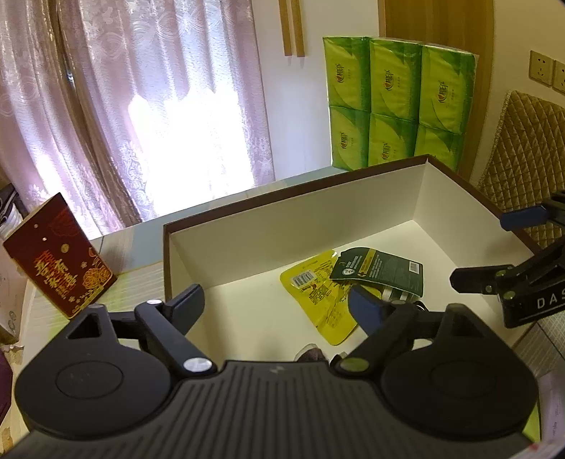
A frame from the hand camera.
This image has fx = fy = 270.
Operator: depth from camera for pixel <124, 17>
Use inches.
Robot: 28.2 in
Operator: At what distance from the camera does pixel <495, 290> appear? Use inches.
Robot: 4.9 in
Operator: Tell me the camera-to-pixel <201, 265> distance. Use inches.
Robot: 12.0 in
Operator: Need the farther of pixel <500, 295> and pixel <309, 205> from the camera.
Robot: pixel <309, 205>
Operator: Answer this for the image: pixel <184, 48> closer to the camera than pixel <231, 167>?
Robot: yes
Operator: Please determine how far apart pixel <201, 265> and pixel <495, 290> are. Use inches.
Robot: 11.4 in
